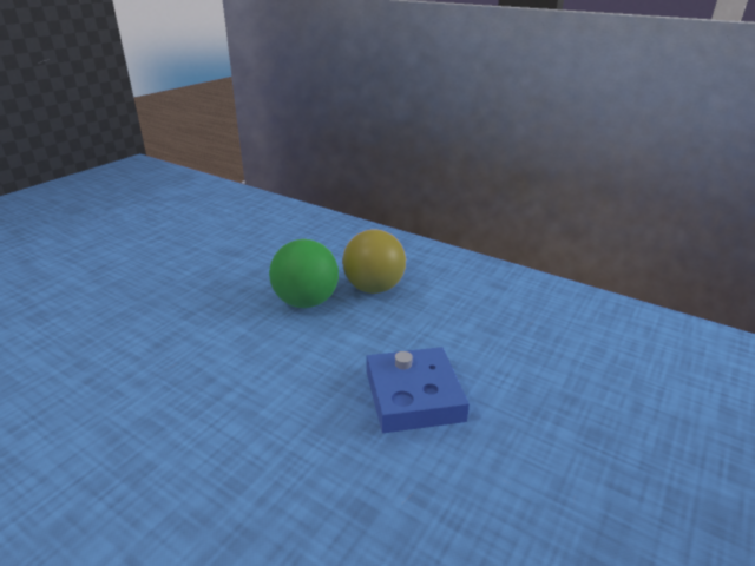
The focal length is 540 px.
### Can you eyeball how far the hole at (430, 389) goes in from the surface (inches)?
0.2 in

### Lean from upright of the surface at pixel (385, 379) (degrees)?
90 deg

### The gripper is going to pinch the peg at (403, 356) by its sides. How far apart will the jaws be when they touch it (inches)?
0.6 in

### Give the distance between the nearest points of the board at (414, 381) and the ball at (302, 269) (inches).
3.6 in

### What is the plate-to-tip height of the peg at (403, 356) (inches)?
0.3 in

